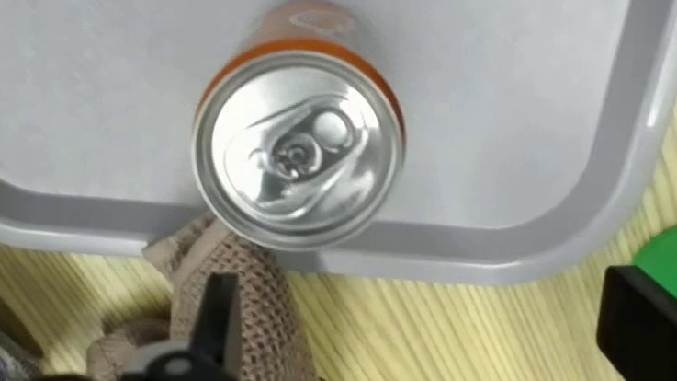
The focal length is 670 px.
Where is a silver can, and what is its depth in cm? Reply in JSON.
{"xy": [299, 119], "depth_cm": 16.9}
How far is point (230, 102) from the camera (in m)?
0.168
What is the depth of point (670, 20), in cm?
23.8
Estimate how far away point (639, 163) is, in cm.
26.0
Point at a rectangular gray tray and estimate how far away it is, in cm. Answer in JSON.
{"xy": [62, 8], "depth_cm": 26.1}
